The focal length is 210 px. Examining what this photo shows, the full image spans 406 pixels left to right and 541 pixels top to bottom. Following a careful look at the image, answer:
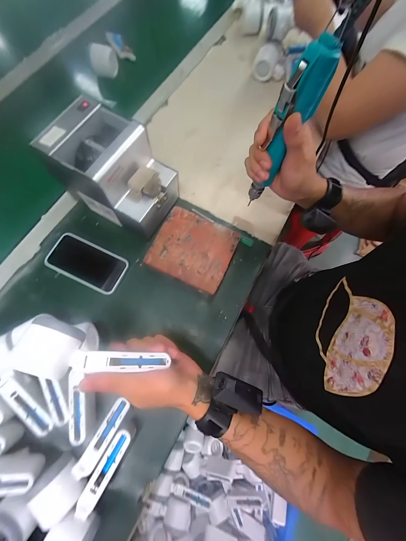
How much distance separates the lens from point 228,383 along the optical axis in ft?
0.822

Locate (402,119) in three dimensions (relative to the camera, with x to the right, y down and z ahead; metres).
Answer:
(0.427, -0.324, 0.450)

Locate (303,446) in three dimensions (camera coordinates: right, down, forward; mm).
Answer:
(133, 234, 280)

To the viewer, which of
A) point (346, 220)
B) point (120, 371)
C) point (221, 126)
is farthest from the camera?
point (221, 126)

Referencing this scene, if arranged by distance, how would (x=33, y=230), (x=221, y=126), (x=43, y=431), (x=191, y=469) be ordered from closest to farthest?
(x=43, y=431)
(x=33, y=230)
(x=191, y=469)
(x=221, y=126)

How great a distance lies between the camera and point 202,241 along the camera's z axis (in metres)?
0.391

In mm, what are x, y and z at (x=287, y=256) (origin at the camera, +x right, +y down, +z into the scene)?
(242, -39, 598)

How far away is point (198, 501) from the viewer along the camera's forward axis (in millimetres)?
524

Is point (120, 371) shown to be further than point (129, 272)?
No

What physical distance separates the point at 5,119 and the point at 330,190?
0.937 metres

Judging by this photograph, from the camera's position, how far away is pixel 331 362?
11.25 inches

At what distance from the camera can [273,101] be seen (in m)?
0.629

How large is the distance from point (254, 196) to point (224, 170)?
0.528ft

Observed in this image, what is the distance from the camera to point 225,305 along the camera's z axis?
1.312 ft

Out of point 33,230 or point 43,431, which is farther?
point 33,230

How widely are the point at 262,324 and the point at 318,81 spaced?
0.460m

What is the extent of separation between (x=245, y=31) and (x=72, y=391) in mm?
999

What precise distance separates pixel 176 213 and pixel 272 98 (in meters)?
0.523

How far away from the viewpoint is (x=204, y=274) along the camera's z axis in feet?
1.231

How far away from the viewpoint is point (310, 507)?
25.8 cm

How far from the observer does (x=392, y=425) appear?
0.654ft

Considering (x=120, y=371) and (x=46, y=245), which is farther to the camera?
(x=46, y=245)

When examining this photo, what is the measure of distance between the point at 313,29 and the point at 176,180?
607 mm
